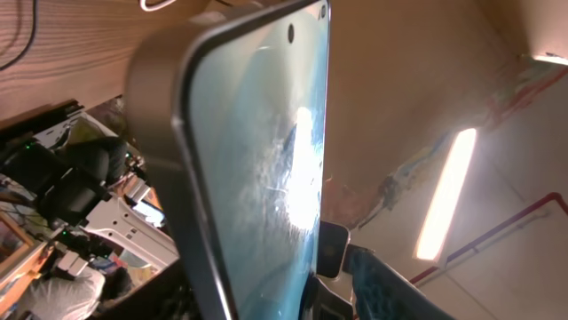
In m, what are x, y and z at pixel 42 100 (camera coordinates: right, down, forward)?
(-0.374, -0.094, 0.438)

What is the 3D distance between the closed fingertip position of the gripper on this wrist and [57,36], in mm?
430

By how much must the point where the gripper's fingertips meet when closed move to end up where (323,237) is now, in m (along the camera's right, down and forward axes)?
(0.033, 0.029, 0.141)

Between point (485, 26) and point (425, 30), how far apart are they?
16.3 centimetres

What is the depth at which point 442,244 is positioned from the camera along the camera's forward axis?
1.60 meters

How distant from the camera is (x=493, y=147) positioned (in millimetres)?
2123

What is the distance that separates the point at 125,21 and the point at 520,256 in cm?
251.3

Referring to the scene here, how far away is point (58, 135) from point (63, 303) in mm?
1582

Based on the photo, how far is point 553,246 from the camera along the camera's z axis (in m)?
1.83

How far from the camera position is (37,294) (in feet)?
5.23

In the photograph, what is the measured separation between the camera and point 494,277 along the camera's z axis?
6.546 feet

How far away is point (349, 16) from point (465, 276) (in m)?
2.13

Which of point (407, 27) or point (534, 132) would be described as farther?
point (534, 132)

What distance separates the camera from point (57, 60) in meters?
0.40

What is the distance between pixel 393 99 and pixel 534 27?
0.37 meters

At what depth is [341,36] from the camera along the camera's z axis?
81.2cm

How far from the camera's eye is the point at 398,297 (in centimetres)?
6.3

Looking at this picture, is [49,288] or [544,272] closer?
[49,288]

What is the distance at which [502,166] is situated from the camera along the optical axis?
6.776 ft

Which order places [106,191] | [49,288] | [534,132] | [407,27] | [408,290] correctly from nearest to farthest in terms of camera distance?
[408,290] < [106,191] < [407,27] < [49,288] < [534,132]

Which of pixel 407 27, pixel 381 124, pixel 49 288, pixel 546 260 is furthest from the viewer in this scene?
pixel 546 260

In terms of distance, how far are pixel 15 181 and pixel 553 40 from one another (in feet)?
3.88

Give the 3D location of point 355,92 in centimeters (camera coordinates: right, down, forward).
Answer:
(21.9, -21.1, 89.0)

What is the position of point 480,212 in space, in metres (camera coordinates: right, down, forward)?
(1.447, 0.383, 2.103)

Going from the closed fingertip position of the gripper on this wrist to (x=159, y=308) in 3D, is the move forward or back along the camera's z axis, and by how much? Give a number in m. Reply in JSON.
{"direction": "back", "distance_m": 0.034}

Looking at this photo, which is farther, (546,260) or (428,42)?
(546,260)

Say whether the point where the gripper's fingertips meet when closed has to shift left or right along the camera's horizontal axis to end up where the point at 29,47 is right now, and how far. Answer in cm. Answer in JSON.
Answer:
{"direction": "left", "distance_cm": 29.6}
